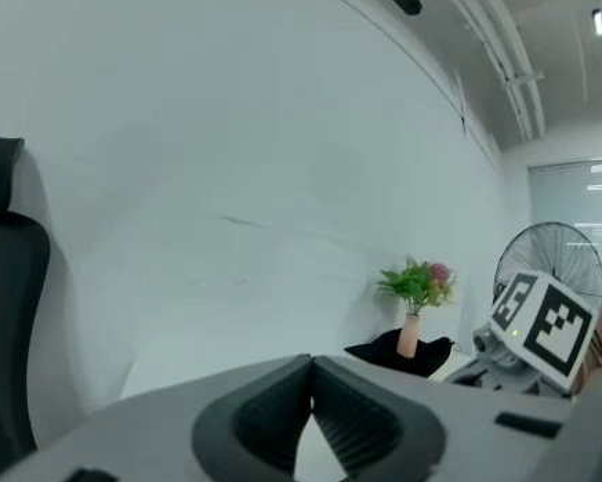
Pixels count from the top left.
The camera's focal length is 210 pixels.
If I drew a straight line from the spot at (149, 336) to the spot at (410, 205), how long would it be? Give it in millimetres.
My estimate is 880 millimetres.
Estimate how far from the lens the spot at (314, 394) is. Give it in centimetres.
Close to 9.3 centimetres.
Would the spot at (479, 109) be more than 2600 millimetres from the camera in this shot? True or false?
False
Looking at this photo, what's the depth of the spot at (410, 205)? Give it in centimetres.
The spot at (410, 205) sits about 72.8 centimetres away.
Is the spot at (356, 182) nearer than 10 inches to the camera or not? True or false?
False
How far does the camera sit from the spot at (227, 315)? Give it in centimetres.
Its depth is about 42.3 centimetres.
